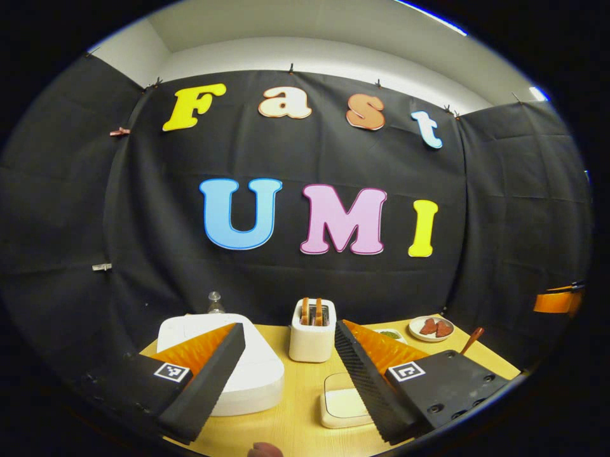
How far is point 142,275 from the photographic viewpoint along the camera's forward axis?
664mm

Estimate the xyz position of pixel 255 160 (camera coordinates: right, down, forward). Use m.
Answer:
(-0.190, -0.309, 0.748)

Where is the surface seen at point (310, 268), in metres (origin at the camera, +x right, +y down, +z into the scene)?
(0.023, 0.178, 0.788)

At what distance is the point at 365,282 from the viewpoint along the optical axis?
799 millimetres

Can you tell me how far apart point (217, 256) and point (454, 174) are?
1.206 metres

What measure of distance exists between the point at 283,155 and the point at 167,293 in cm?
83.5

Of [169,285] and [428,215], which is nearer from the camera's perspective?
[169,285]

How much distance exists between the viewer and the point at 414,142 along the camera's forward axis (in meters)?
0.797

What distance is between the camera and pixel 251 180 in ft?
2.452

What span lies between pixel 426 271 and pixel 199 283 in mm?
1021

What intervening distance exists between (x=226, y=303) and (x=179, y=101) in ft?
3.625

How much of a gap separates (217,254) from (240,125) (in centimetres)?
61.4

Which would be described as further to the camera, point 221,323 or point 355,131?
point 355,131

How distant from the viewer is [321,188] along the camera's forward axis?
0.779 meters

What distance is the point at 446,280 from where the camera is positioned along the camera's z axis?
2.801 ft

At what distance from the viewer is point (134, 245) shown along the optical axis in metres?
0.656

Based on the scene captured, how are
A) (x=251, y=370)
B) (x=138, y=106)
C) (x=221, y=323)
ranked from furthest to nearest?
(x=138, y=106) > (x=221, y=323) > (x=251, y=370)

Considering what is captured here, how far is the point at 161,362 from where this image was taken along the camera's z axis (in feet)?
0.178

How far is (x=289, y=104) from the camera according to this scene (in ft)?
2.484

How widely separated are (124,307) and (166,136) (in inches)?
37.70

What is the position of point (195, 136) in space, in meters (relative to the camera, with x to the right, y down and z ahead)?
(-0.458, -0.457, 0.695)

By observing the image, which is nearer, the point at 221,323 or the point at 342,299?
the point at 221,323

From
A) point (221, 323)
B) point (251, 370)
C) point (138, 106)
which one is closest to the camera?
point (251, 370)
